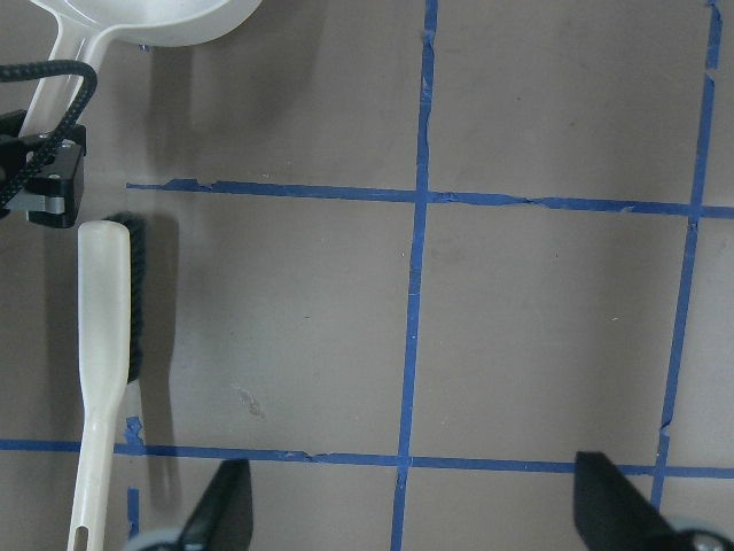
Could you estimate how far the spot at pixel <406, 414> is from the camera? No need to be exact. Tell me briefly.
I'd estimate 483 mm.
How far away does the spot at pixel <701, 206> sit from the point where this was shot? No need to be exact. Tell me briefly.
Depth: 461 mm.
Find the distance between the spot at pixel <142, 463> and the camera. No need to be exact. Tell me briefly.
It's roughly 486 mm from the lens.
How far off is the spot at pixel <142, 463> from the spot at pixel <701, 206>? No need to be exact. Tell me briefly.
It comes to 546 mm.
